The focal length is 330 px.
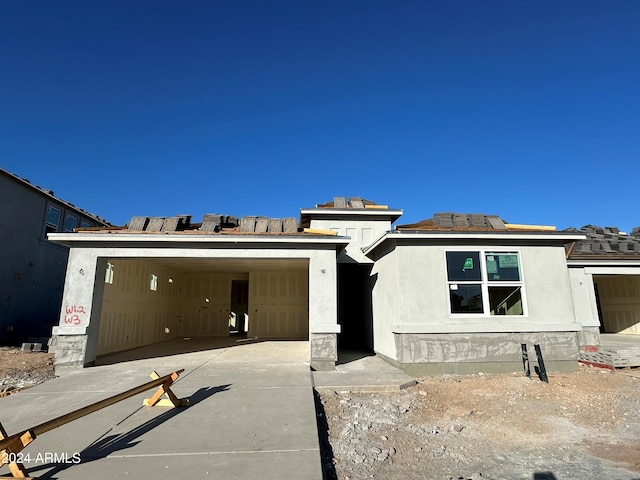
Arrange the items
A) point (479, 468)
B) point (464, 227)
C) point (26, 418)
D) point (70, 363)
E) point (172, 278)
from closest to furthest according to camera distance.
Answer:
point (479, 468), point (26, 418), point (70, 363), point (464, 227), point (172, 278)

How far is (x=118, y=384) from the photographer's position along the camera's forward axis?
6.53m

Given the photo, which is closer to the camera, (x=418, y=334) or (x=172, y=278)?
(x=418, y=334)

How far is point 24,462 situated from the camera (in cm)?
342

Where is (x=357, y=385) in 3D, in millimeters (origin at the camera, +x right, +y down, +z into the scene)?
(758, 2943, 6695)

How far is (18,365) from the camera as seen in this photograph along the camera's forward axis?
8.31 m

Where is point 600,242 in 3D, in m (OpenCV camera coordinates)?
(10.47, 0.09, 12.35)

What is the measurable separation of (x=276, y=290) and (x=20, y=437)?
38.3ft

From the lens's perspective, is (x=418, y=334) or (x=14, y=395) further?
(x=418, y=334)

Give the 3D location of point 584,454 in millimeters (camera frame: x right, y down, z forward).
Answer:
(3421, 2774, 4281)

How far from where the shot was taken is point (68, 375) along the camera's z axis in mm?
7332

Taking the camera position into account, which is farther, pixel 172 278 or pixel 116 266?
pixel 172 278

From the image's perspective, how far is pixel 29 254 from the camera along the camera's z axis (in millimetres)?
13656

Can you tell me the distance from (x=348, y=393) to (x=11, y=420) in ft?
17.4

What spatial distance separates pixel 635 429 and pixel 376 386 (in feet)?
13.3

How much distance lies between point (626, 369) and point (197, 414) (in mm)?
10575

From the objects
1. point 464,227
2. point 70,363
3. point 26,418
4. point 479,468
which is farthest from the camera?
point 464,227

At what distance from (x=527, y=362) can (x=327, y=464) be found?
6472 millimetres

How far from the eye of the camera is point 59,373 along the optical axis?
25.1ft

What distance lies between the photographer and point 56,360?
788 centimetres

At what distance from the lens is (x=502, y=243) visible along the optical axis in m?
8.88

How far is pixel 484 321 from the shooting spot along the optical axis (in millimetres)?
8438

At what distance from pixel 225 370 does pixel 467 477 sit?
18.4 feet
